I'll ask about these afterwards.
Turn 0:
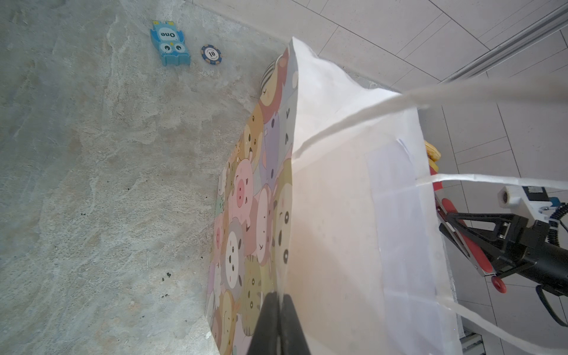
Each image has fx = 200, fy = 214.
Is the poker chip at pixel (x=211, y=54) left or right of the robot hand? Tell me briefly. Left, that's it.
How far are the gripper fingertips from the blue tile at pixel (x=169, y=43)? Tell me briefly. Distance is 16.5 inches.
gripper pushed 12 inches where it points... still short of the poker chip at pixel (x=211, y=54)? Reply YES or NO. YES
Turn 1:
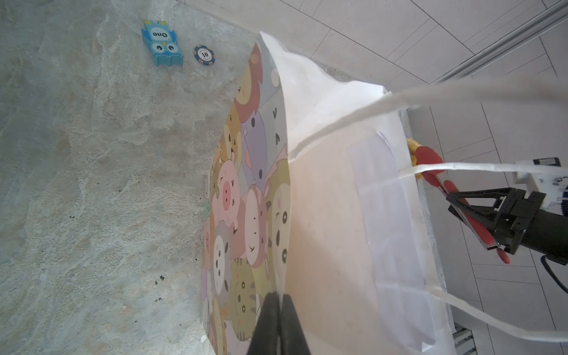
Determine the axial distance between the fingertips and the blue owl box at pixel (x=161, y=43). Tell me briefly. 13.7 inches.
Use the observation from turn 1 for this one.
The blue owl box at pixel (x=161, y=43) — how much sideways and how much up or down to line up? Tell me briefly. About 7.6 inches left and 5.5 inches up.
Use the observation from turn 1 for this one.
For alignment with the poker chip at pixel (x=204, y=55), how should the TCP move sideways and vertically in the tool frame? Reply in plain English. 5.4 inches left and 5.0 inches up to line up with the poker chip at pixel (x=204, y=55).
